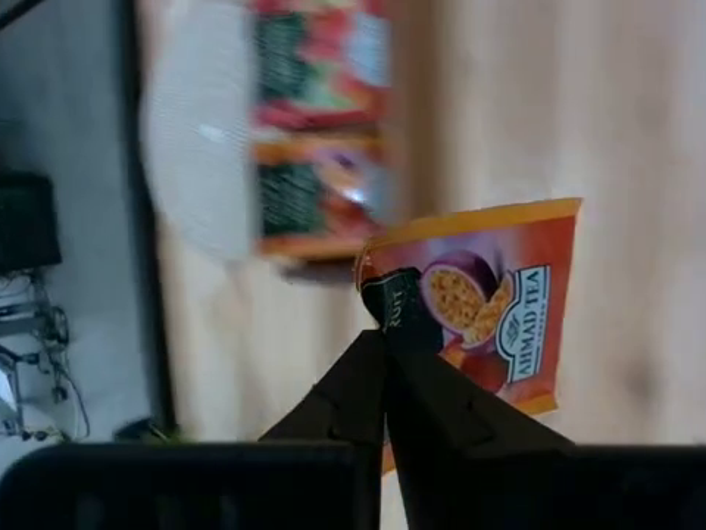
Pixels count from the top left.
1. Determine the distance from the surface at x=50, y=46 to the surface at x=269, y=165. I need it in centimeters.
Approx. 255.0cm.
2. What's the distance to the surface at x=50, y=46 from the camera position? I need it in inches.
Approx. 86.0in.
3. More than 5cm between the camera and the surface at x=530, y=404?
Yep.
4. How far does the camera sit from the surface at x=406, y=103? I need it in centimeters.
Approx. 25.5cm.
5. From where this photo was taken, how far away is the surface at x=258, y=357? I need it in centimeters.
Approx. 39.0cm.
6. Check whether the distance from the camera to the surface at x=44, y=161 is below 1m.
Nope.
